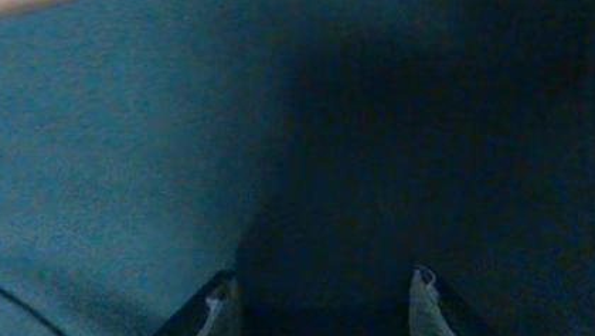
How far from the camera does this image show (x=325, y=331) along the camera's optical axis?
0.320 ft

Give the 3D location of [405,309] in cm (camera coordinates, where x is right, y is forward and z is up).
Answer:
(2.2, 9.5, -2.9)

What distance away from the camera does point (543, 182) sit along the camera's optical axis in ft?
0.292

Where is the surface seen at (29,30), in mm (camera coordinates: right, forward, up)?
(-58, 100, 30)

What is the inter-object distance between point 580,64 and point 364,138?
0.147ft

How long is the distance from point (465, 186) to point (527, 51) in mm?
29

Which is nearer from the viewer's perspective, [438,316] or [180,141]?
[438,316]

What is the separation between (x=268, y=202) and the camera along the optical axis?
97 millimetres

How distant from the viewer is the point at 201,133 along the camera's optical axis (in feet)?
0.318

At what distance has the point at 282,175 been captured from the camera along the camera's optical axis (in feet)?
0.315

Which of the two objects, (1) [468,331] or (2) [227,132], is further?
(2) [227,132]

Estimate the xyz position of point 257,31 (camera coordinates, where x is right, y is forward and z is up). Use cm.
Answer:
(-0.8, 9.3, 2.8)

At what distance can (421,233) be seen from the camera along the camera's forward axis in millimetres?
93

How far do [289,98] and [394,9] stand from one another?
27mm

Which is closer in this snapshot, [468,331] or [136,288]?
[468,331]

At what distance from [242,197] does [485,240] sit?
0.050m

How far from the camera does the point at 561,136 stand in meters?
0.088

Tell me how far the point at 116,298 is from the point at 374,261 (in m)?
0.056

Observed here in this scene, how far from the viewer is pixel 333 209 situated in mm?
95

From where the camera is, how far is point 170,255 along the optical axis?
3.98 inches

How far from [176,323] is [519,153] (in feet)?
0.229
